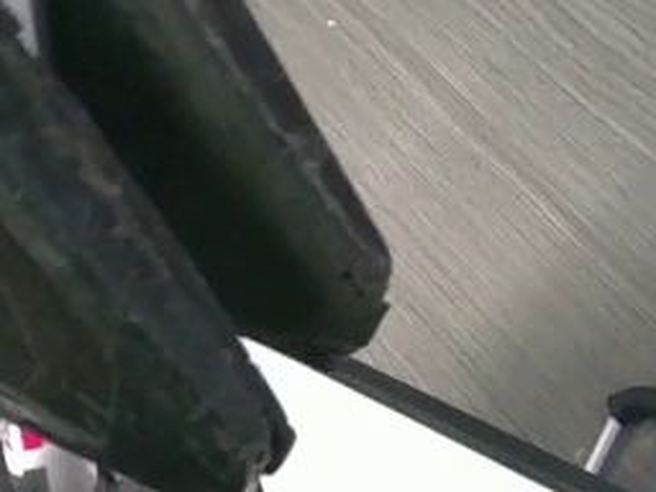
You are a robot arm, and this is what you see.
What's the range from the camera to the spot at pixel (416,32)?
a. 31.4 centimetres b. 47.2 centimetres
b

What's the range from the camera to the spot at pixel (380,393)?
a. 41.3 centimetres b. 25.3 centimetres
b

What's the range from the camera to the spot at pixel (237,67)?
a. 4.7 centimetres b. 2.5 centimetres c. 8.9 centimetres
c

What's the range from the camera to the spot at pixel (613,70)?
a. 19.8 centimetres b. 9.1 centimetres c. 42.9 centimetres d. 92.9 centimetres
c

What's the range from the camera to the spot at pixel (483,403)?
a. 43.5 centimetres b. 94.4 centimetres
a

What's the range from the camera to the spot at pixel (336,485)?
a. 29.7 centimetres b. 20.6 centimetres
a

